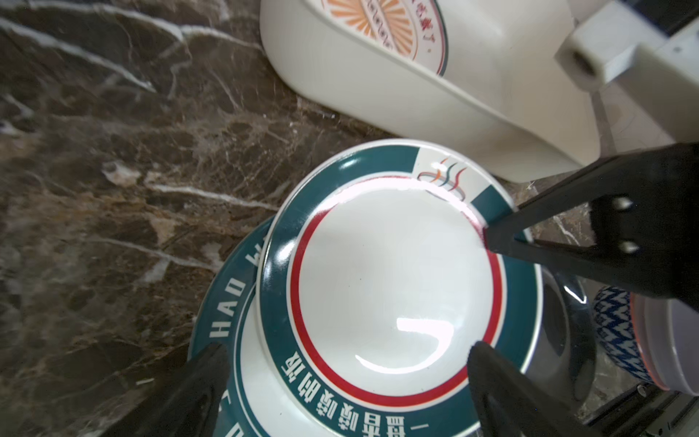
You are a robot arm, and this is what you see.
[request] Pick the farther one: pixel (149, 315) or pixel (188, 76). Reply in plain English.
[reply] Farther: pixel (188, 76)
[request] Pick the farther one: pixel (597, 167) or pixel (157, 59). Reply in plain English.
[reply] Farther: pixel (157, 59)
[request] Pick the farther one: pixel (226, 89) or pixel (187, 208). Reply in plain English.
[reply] Farther: pixel (226, 89)
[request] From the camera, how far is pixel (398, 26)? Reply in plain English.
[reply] Its depth is about 9.8 in.
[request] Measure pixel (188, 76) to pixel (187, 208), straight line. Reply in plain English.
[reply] Just about 3.4 in.
